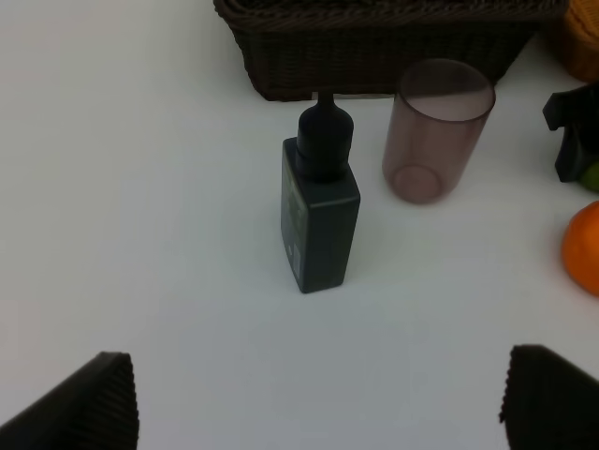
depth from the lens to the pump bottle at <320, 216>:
34 cm.
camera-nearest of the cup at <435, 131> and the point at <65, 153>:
The cup at <435, 131>.
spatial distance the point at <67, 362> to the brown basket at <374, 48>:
33 cm.
